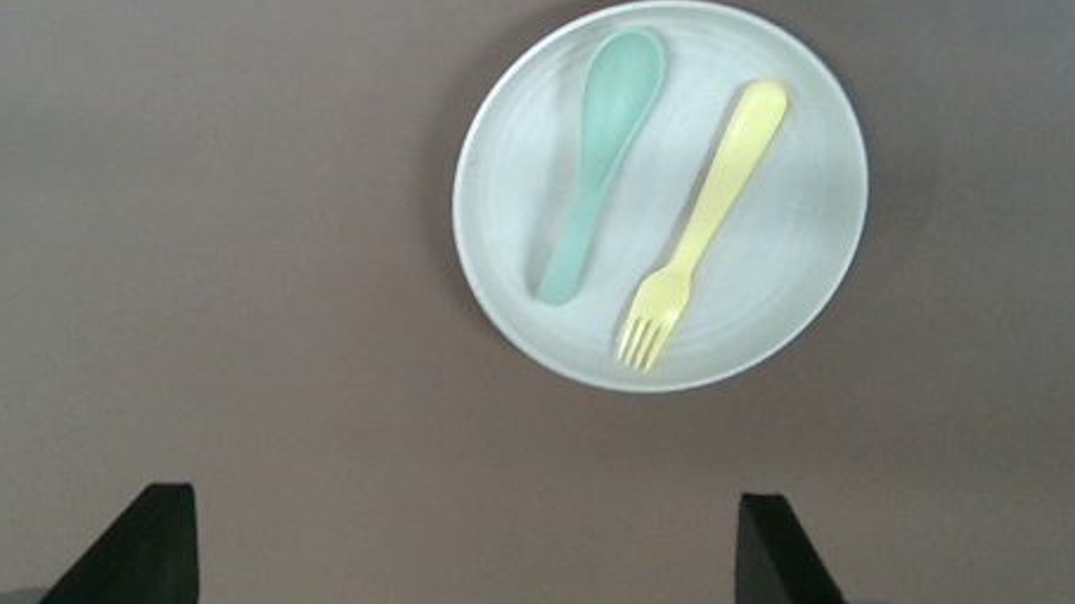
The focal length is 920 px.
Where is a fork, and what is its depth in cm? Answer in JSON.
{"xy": [664, 294], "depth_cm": 47.5}
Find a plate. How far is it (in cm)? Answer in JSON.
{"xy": [773, 268], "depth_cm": 47.6}
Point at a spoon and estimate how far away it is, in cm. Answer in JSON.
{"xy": [626, 69], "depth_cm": 42.7}
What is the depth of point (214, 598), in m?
0.54
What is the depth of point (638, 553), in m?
0.54
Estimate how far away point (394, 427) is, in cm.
50.5
